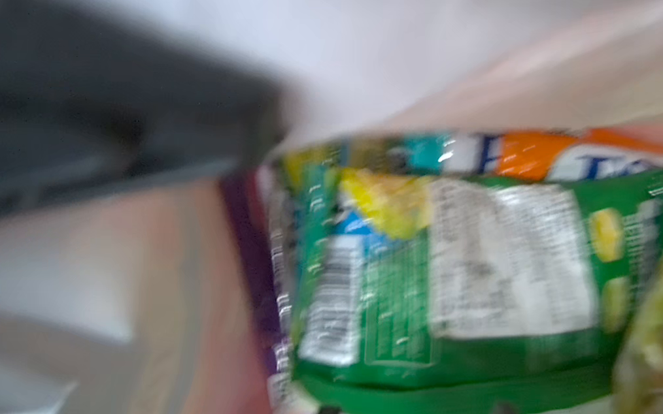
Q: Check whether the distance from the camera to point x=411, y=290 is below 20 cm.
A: Yes
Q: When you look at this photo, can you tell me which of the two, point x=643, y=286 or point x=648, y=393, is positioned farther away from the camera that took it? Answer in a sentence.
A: Point x=643, y=286 lies farther out.
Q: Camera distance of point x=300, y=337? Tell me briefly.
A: 13.7 cm from the camera.
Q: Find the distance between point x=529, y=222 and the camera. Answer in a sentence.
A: It's about 14.0 cm away.
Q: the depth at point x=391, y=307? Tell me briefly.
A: 13.1 cm from the camera.
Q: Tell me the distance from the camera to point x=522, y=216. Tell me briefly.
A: Looks like 14.1 cm.
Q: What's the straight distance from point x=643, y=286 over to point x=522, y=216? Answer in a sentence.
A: It comes to 4.4 cm.
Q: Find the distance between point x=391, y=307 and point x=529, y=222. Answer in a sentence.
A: It's about 5.5 cm.
